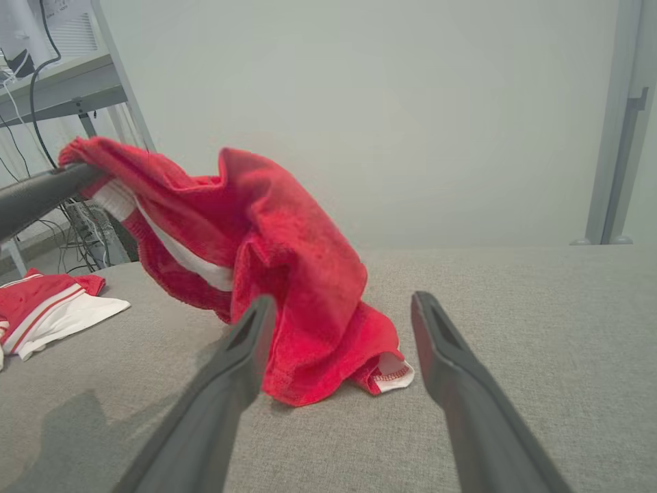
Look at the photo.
### I'd like the distance from the camera to the garment at (271, 253).
[a] 8.4 inches [b] 4.3 inches
[a]

### I'd like the distance from the camera to pixel (161, 342).
[a] 13.2 inches [b] 7.6 inches
[a]

### I'd like the distance from the camera to pixel (137, 68).
[a] 16.3 inches [b] 30.9 inches [c] 8.6 inches
[b]

### I'd like the distance from the camera to pixel (526, 379).
[a] 16.8 inches [b] 8.4 inches [c] 11.9 inches [d] 6.0 inches
[b]

### I'd like the distance from the camera to pixel (502, 183).
[a] 45.0 inches [b] 25.1 inches
[b]

### I'd like the distance from the camera to pixel (242, 342).
[a] 3.3 inches [b] 5.8 inches
[a]

